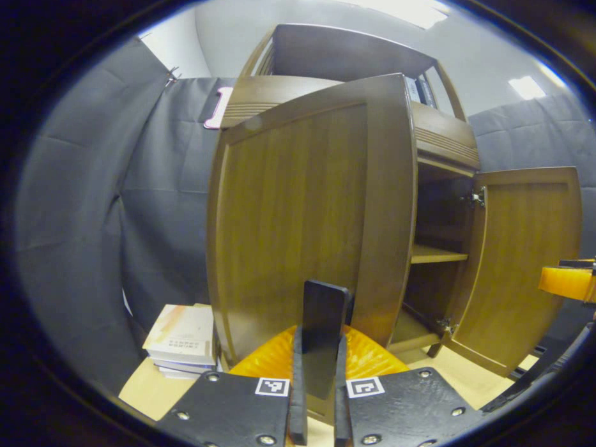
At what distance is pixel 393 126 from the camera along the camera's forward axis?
11.9cm

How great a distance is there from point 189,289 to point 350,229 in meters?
0.882

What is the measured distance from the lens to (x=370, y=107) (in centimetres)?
13.1

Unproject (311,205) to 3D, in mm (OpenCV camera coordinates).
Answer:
(11, -17, 166)

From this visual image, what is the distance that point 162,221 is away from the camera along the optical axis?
0.745 meters

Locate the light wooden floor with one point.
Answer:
(470,379)

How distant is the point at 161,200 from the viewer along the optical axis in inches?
29.32

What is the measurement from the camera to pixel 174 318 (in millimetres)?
466

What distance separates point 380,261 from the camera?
0.129 m

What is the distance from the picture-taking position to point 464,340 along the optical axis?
29.6 centimetres

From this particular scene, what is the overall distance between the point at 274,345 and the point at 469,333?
52.0cm

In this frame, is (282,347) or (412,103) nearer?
(282,347)

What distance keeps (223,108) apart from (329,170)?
102.5 cm

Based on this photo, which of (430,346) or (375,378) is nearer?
(375,378)

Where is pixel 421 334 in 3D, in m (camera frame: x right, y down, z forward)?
(0.355, 0.371, 0.429)

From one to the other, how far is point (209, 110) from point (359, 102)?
1027mm

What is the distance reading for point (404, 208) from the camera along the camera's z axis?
0.117 metres

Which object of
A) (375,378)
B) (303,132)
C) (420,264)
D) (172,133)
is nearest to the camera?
(375,378)
